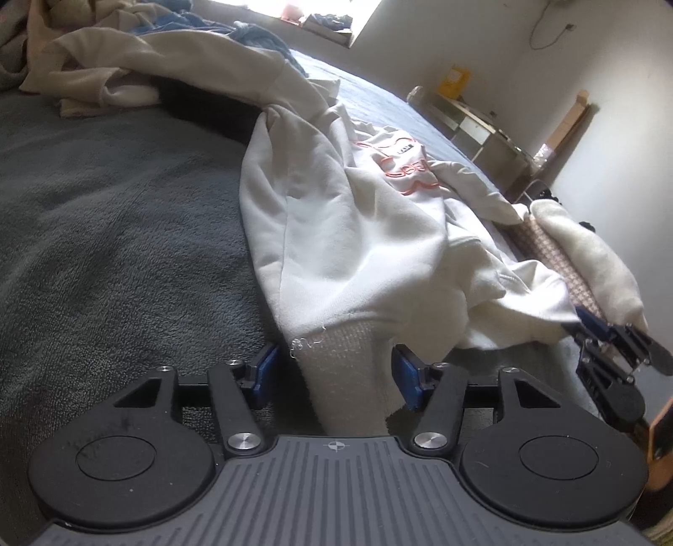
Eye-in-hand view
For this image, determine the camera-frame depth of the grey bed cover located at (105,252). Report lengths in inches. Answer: 5.3
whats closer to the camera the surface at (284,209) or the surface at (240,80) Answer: surface at (284,209)
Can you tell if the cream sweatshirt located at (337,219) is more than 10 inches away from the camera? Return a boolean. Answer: False
